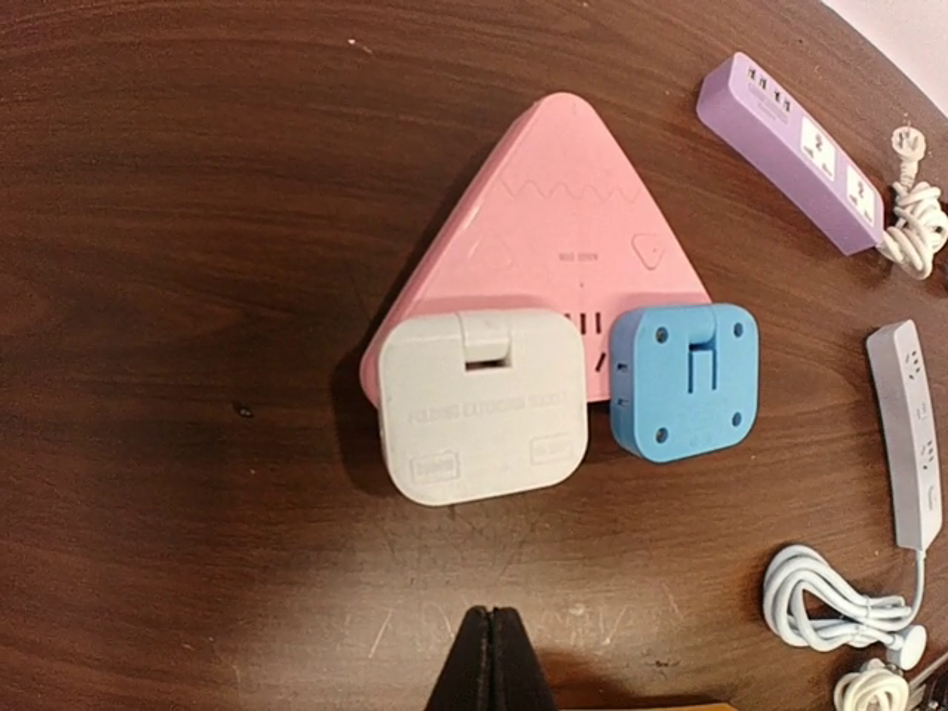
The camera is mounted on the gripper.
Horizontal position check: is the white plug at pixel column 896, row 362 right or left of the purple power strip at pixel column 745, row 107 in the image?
right
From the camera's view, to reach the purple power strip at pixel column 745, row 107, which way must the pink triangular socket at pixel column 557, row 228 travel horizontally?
right
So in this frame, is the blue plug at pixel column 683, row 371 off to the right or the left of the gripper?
right
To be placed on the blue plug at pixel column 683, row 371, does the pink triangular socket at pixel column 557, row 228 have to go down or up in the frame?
down
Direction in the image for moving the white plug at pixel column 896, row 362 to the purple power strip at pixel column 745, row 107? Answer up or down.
up
